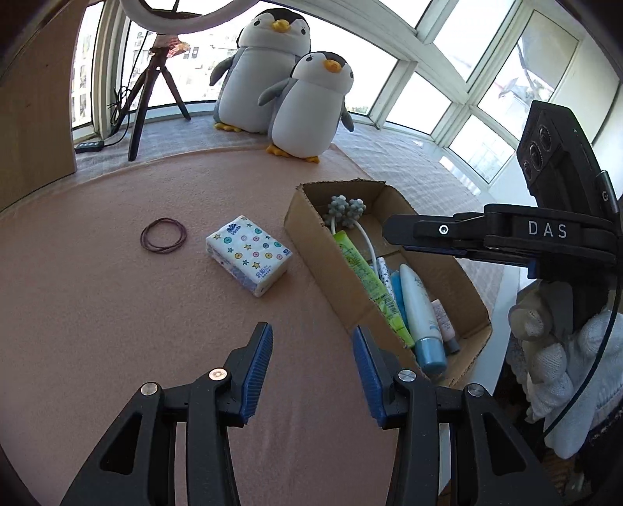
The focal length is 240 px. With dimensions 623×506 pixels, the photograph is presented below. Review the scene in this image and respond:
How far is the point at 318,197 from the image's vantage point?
0.285 meters

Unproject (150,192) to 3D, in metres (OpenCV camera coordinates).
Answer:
(-0.216, -0.097, 0.254)

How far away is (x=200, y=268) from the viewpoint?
224mm

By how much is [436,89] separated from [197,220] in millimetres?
1295

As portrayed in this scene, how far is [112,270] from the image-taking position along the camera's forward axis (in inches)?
7.13

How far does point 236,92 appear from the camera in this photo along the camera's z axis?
353 millimetres

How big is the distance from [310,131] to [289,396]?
0.386 meters

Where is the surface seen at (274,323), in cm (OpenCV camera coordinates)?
(-3.6, 5.4, 22.0)

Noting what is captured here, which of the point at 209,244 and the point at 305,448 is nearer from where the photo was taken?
the point at 305,448

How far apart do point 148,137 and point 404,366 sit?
527 mm

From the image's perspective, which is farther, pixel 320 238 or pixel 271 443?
pixel 320 238

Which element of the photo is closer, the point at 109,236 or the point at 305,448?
the point at 305,448

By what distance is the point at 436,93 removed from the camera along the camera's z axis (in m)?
0.899

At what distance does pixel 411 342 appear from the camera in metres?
0.197

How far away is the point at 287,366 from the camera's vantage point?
199mm

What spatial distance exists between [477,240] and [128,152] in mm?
450

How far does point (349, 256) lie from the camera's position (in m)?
0.258
